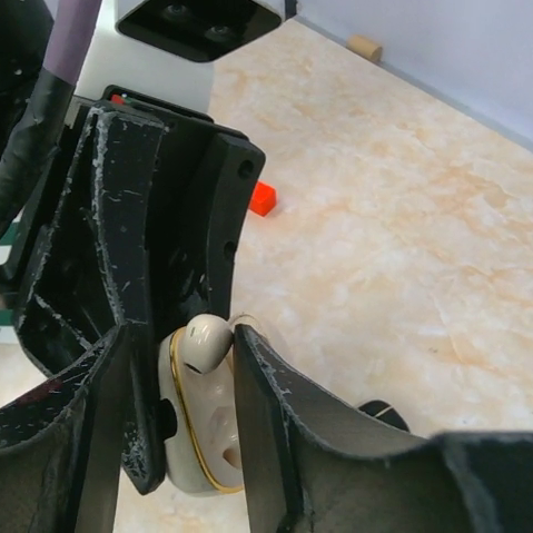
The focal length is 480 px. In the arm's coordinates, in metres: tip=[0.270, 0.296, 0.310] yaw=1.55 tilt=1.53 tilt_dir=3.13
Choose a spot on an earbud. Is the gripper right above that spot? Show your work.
Earbud: pixel (206, 338)
Where the gripper would land: (182, 336)
Error right in the picture ≈ 0.008 m
Error up in the picture ≈ -0.003 m
Picture right, in the arm's axes = (cos(yaw), sin(yaw)) = (cos(1.55), sin(1.55)) = (0.021, 1.000)
Picture up, in the arm's axes = (-sin(yaw), cos(yaw)) = (-1.000, 0.021)
Move = error right * picture right + error up * picture up = 0.008 * (0.021, 1.000) + (-0.003) * (-1.000, 0.021) = (0.003, 0.008) m
Goal = tip + move = (0.270, 0.296) + (0.003, 0.008) = (0.273, 0.304) m
Distance to move = sqrt(0.003^2 + 0.008^2) = 0.009 m
Lined up (within 0.02 m)? 0.009 < 0.02, so yes
